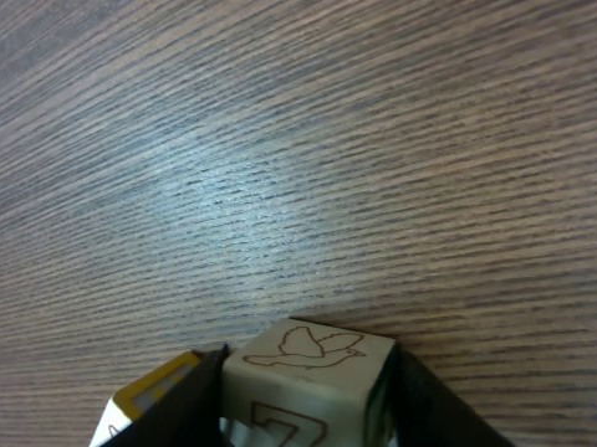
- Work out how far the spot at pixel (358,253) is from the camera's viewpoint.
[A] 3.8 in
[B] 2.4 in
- [A] 3.8 in
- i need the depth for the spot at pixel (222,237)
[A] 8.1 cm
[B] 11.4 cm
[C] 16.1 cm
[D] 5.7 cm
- [B] 11.4 cm
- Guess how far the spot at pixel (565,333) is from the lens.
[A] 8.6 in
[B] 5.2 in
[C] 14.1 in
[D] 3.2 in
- [D] 3.2 in
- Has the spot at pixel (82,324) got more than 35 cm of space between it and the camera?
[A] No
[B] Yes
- [A] No
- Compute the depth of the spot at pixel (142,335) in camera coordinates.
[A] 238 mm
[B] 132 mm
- [B] 132 mm
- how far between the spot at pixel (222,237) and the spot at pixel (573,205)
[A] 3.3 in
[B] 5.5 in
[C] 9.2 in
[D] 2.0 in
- [A] 3.3 in
